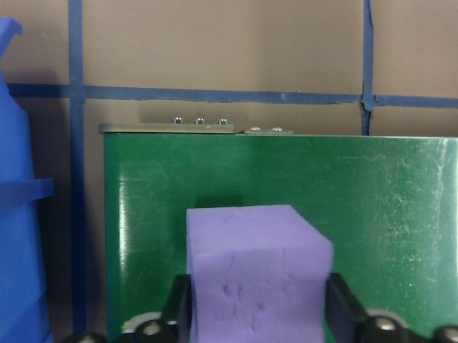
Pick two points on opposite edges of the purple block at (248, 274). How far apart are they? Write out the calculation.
True size ≈ 5.6 cm
Endpoints: (190, 274), (328, 274)
Size in the image = 328 - 190 = 138 px
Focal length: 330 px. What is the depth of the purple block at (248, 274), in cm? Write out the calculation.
Distance = focal length * true size / size in the image = 330 * 5.6 / 138 = 13.4 cm
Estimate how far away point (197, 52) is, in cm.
26.8
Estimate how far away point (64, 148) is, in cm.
25.5
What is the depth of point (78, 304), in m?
0.261
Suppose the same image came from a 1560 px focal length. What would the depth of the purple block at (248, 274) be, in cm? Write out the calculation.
Distance = focal length * true size / size in the image = 1560 * 5.6 / 138 = 63.3 cm
